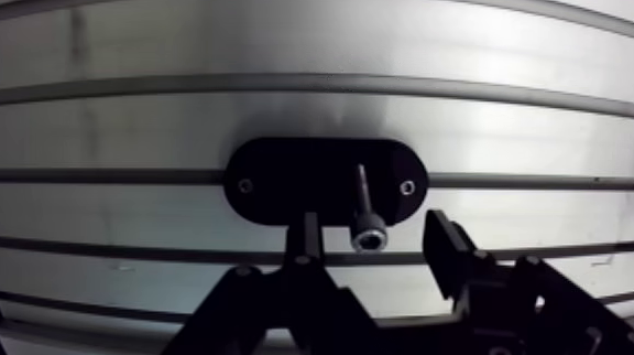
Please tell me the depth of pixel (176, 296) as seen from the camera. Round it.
25 centimetres
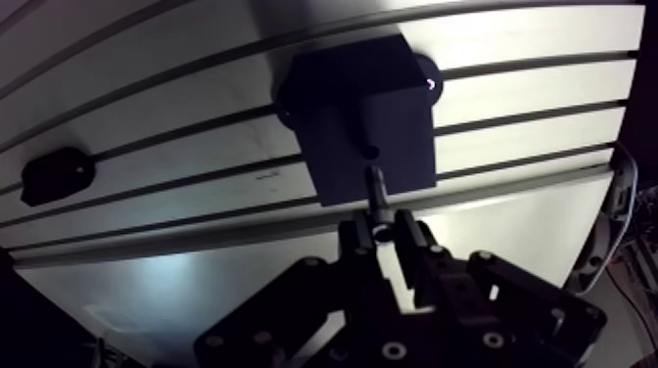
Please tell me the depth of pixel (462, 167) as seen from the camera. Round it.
31 centimetres
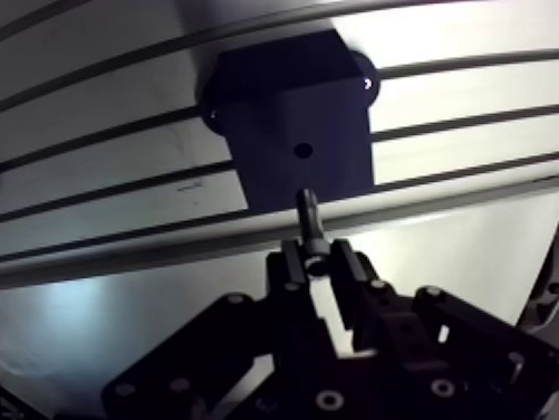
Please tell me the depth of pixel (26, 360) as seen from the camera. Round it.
49 centimetres
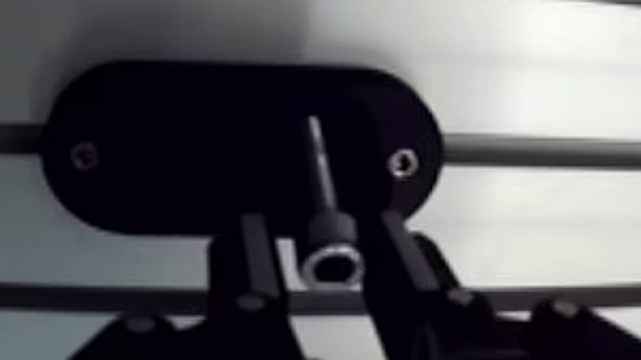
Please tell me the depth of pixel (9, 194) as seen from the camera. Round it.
21 centimetres
